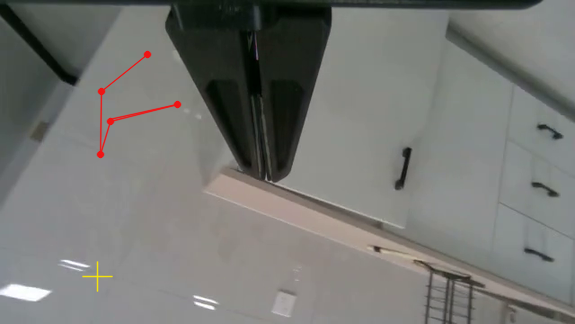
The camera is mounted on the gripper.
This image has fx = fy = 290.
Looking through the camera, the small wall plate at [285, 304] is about 125 centimetres away.
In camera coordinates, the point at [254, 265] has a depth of 123 centimetres.
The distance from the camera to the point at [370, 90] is 80 centimetres.
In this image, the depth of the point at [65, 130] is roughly 109 centimetres.
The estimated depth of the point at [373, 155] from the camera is 78 centimetres.
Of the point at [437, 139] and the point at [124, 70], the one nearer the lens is the point at [437, 139].
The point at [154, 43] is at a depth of 124 centimetres.
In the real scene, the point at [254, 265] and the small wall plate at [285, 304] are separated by 22 centimetres, point to point.
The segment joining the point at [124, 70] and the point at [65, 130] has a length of 32 centimetres.
